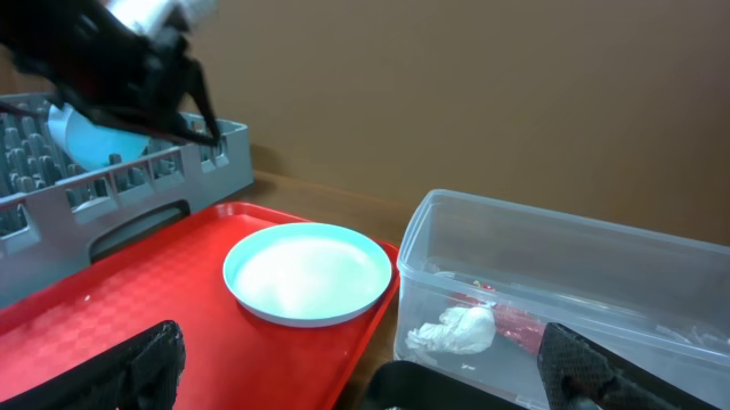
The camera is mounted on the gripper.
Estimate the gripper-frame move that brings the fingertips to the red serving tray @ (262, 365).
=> 0.083 m to the left, 0.178 m down, 0.150 m forward
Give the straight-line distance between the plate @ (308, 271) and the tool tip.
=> 0.338 m
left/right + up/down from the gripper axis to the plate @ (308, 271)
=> 0.063 m to the left, 0.176 m down
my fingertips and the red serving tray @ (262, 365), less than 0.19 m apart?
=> no
